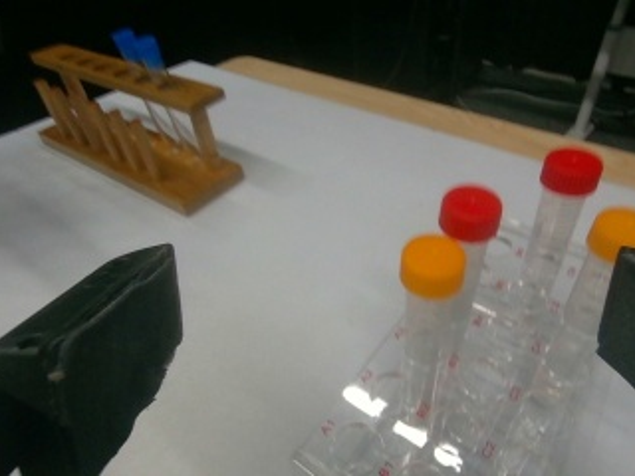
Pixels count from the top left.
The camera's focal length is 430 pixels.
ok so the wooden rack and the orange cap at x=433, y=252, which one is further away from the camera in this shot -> wooden rack
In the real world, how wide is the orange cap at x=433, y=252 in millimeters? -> 20
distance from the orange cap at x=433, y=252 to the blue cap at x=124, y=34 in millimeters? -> 330
